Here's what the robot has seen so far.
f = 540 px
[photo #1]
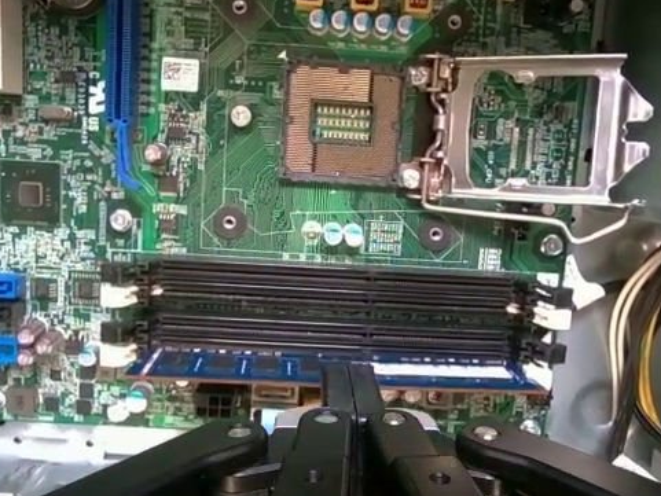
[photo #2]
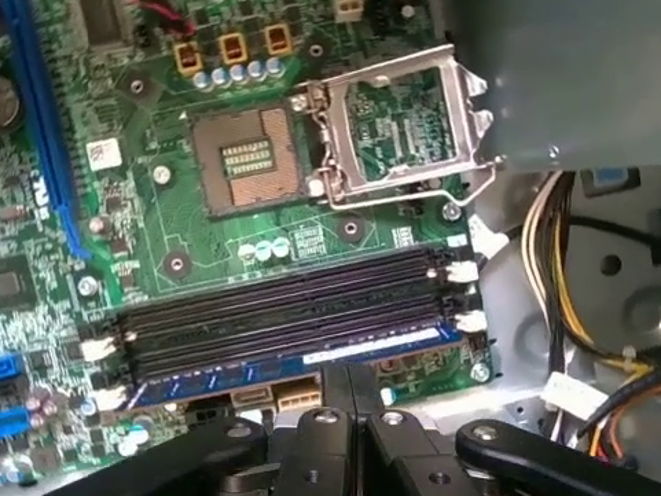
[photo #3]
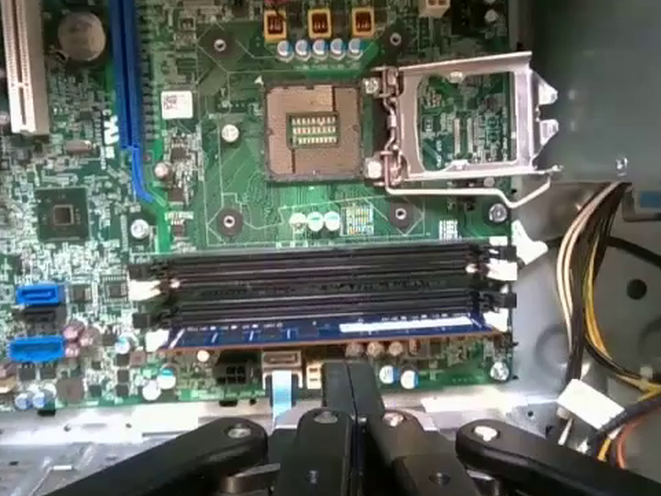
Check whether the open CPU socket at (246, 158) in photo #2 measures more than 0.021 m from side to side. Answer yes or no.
yes
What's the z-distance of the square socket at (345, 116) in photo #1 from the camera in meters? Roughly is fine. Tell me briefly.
It's about 0.19 m away.
